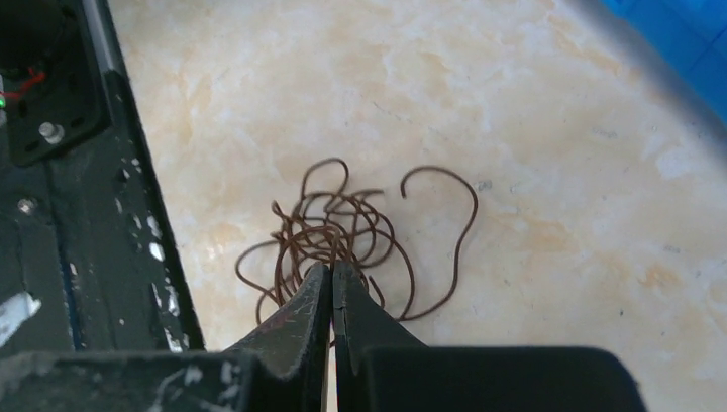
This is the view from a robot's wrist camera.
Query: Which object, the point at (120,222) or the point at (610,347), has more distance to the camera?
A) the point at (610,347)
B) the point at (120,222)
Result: B)
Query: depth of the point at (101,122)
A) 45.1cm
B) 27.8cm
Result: B)
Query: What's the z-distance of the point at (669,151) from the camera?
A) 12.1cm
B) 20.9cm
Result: B)
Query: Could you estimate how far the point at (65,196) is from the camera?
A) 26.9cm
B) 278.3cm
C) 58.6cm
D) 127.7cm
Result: A)
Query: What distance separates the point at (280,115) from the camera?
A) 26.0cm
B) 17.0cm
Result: A)
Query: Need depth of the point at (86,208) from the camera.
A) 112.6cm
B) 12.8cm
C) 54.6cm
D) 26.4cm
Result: D)
